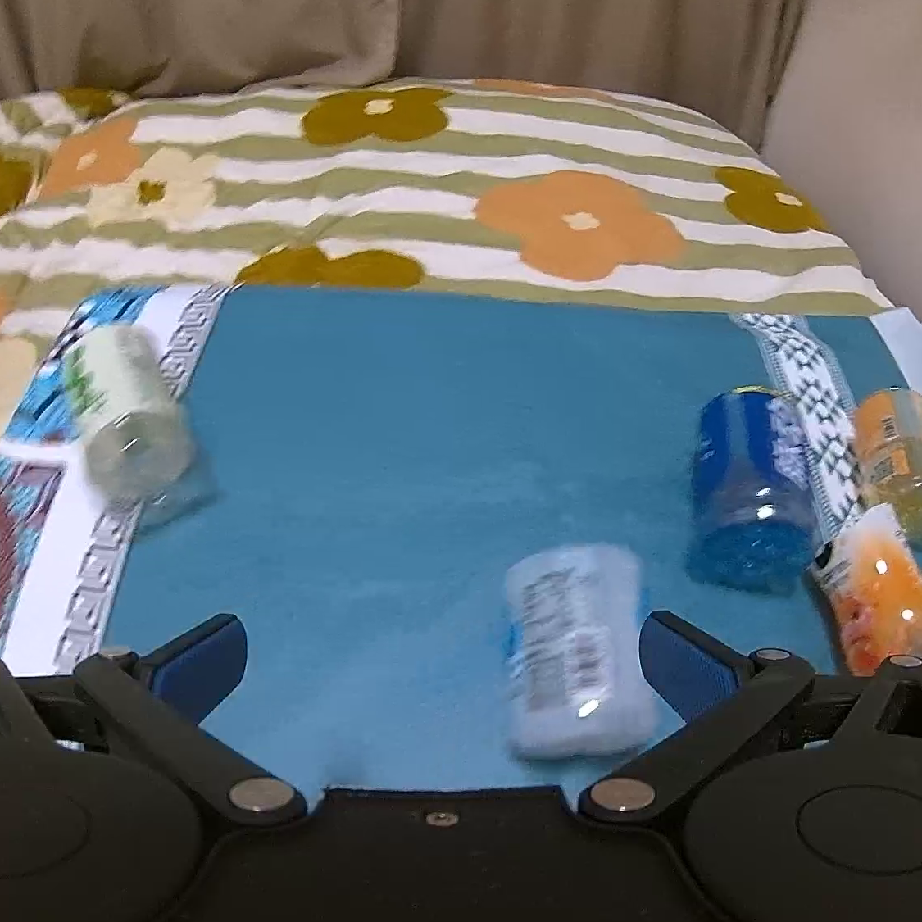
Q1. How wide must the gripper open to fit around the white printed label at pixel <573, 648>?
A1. The white printed label at pixel <573, 648> measures 1.3 inches across.

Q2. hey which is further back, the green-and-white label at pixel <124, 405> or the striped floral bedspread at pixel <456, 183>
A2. For the green-and-white label at pixel <124, 405> versus the striped floral bedspread at pixel <456, 183>, the deeper object is the striped floral bedspread.

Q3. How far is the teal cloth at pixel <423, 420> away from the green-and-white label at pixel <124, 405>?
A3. The teal cloth at pixel <423, 420> and the green-and-white label at pixel <124, 405> are 6.5 inches apart.

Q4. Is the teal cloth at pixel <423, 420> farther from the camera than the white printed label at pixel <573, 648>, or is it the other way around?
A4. Of the teal cloth at pixel <423, 420> and the white printed label at pixel <573, 648>, the more distant from the viewpoint is the teal cloth.

